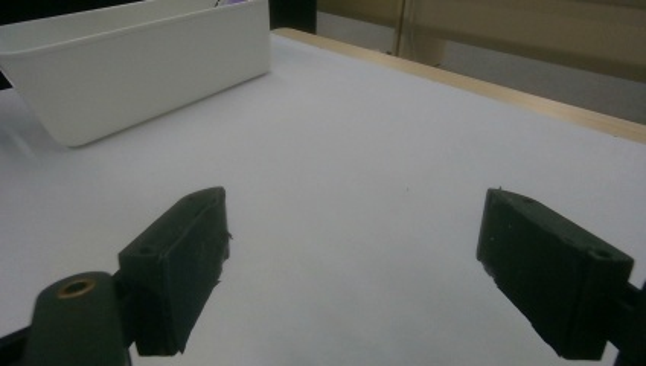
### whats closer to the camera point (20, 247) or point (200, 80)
point (20, 247)

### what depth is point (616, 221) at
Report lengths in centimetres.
24.0 cm

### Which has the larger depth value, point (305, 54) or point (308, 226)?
point (305, 54)

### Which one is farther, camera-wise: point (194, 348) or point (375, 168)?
point (375, 168)

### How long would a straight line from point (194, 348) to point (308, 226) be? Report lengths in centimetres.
10.5 cm

